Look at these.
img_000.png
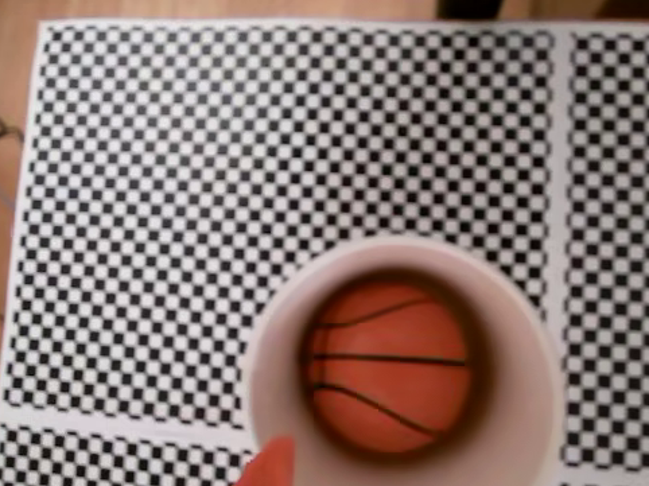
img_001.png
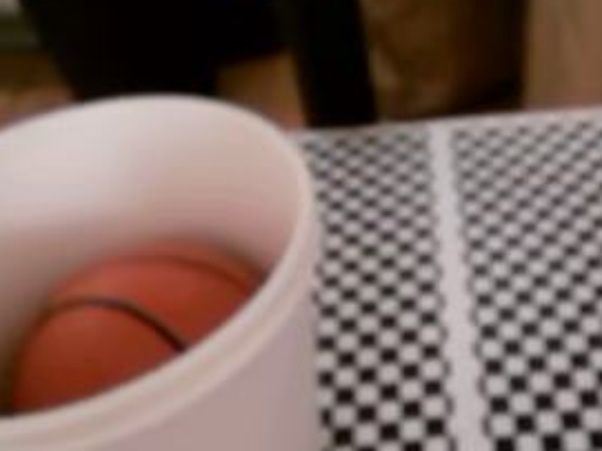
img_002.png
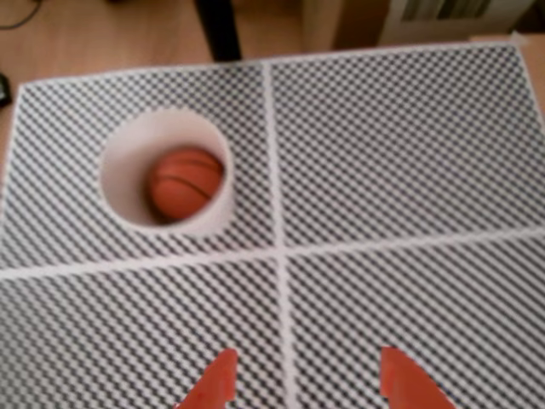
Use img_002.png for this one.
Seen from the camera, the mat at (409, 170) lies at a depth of 11.6 inches.
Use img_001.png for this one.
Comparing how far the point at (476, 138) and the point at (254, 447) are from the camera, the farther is the point at (476, 138).
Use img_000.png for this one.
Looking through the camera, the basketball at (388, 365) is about 9.1 inches away.
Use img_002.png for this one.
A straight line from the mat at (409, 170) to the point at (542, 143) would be 5.6 inches long.
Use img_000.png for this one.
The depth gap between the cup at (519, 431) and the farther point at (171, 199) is 4.2 inches.
